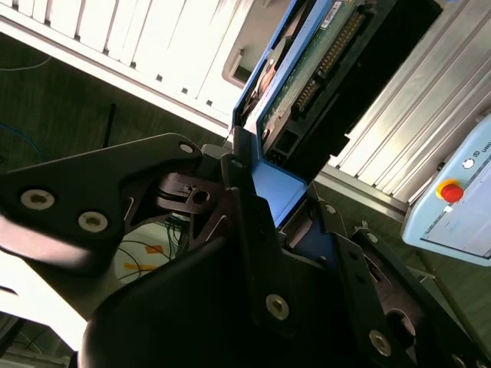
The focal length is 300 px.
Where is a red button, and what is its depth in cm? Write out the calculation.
Position in the image: (453, 193)
Endpoints: (445, 186), (459, 200)
Apparent size = sqrt((459 - 445)**2 + (200 - 186)**2) = 20 px
Physical size ~ 2.9 cm
Distance from the camera = focal length * physical size / apparent size = 300 * 2.9 / 20 = 43.5 cm
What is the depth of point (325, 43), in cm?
11.6
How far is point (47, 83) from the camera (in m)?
1.252
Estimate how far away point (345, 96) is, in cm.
11.2
